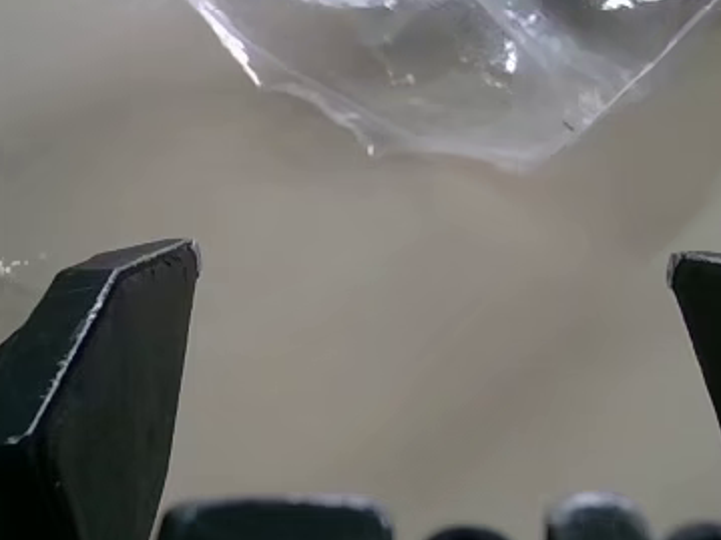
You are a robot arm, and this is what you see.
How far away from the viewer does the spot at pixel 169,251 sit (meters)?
0.092 m.
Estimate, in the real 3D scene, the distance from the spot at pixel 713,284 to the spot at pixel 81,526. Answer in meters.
0.070 m.
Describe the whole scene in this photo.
A crumpled, clear plastic item, which looks like a bag or wrapper, lies at the top of the view on a plain beige-grey surface. The dark, worn fingers of a gripper stand open at the left and right edges. More dark gripper parts show along the bottom.
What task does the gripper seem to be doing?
It seems to be reaching with open jaws toward the clear plastic, perhaps to pick it up.
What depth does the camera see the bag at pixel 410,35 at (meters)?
0.292 m.
